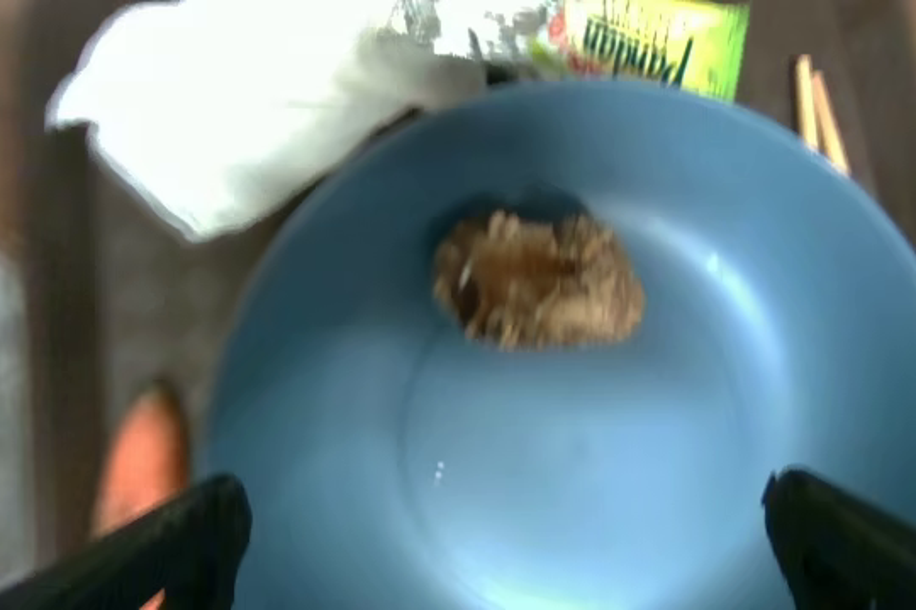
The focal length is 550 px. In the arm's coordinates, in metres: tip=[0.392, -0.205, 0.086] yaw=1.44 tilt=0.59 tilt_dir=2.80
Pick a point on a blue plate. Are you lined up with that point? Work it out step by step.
Blue plate: pixel (474, 476)
Where the gripper would land: (469, 442)
Offset right in the picture ≈ 0.002 m
Offset up in the picture ≈ -0.011 m
Picture right, in the arm's axes = (cos(yaw), sin(yaw)) = (cos(1.44), sin(1.44)) = (0.130, 0.991)
Picture up, in the arm's axes = (-sin(yaw), cos(yaw)) = (-0.991, 0.130)
Move = offset right * picture right + offset up * picture up = 0.002 * (0.130, 0.991) + (-0.011) * (-0.991, 0.130) = (0.011, 0.001) m
Target = tip + move = (0.392, -0.205) + (0.011, 0.001) = (0.403, -0.204) m
Distance to move = sqrt(0.011^2 + 0.001^2) = 0.011 m
Lined up (within 0.02 m)? 0.011 < 0.02, so yes
